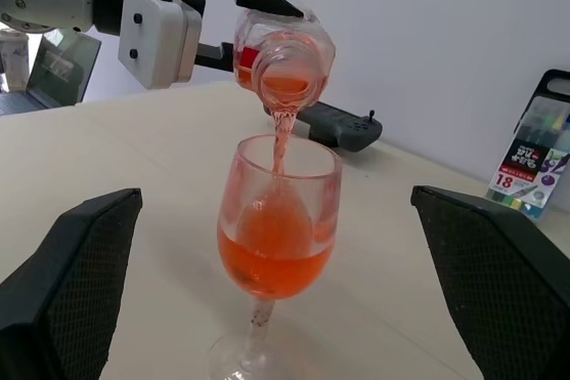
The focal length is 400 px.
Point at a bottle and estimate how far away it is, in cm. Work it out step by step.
Location: (285, 54)
Endpoints: (233, 60), (333, 60)
Span in the image = 333 - 233 = 100 px
Physical span ≈ 5.7 cm
Distance from the camera = focal length × physical span / span in the image = 400 × 5.7 / 100 = 22.8 cm
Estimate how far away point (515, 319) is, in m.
0.07
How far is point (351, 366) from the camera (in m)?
0.28
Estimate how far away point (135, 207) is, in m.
0.10
